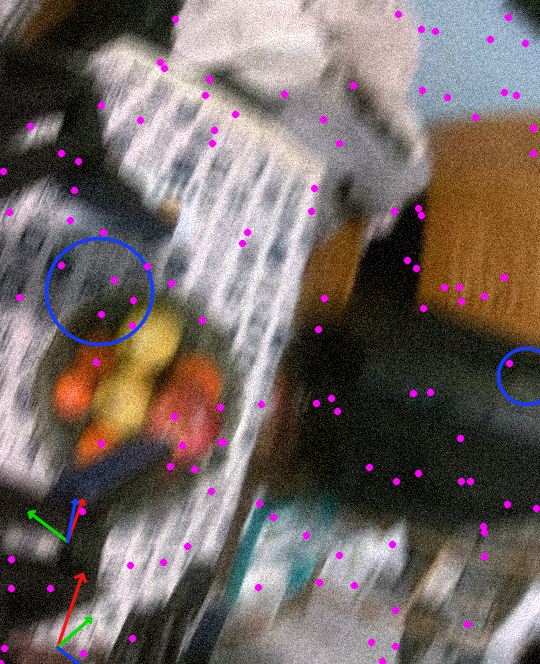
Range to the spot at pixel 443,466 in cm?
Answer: ~40.2 centimeters.
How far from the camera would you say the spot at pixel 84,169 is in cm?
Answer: ~5.9 centimeters.
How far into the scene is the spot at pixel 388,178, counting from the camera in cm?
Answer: ~58.4 centimeters.
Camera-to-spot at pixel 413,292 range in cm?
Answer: ~77.5 centimeters.
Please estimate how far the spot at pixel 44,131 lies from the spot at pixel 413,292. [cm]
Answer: ~89.8 centimeters.
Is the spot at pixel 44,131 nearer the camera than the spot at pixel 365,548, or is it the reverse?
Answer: The spot at pixel 44,131.
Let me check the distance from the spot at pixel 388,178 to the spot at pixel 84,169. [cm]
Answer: ~70.3 centimeters.
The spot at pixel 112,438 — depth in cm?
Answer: ~24.6 centimeters.
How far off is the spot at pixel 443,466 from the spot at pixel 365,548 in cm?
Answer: ~22.2 centimeters.
